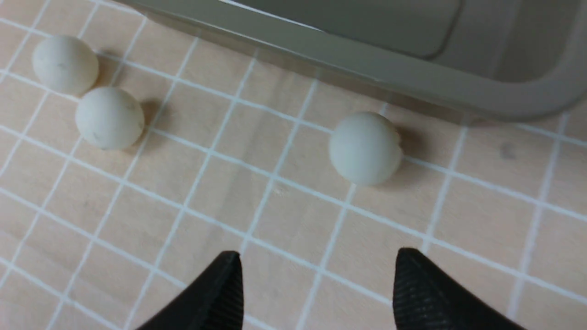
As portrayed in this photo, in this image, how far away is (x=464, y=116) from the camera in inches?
9.33

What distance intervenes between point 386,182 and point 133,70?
204mm

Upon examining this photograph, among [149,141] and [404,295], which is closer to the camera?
[404,295]

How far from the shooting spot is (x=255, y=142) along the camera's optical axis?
27.2 centimetres

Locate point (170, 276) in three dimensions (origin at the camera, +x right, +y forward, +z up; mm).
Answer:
(-80, 254, -63)

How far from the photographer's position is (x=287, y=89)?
280mm

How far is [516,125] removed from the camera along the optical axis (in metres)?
0.244

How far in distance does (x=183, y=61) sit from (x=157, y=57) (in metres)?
0.022

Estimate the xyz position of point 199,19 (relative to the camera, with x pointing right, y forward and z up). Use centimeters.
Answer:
(-4.8, 19.6, 7.2)

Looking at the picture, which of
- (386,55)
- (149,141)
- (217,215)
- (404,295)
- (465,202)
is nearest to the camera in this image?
(404,295)

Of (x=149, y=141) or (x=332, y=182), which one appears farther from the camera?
(x=149, y=141)

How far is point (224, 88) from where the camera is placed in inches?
11.42

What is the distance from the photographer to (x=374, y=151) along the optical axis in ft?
0.714

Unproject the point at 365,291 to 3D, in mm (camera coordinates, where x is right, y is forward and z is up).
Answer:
(35, 230, -65)

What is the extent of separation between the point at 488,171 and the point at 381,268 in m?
0.082

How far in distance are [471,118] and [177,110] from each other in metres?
0.192

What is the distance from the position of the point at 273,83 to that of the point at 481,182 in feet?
0.480

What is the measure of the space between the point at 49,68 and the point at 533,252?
1.033 feet

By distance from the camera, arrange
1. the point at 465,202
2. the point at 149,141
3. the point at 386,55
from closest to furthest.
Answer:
1. the point at 386,55
2. the point at 465,202
3. the point at 149,141

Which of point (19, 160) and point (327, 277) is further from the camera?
point (19, 160)

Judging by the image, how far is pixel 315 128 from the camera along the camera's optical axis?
26.7 cm

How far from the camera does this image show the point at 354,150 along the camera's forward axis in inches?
8.66

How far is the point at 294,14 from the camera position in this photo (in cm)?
29.4
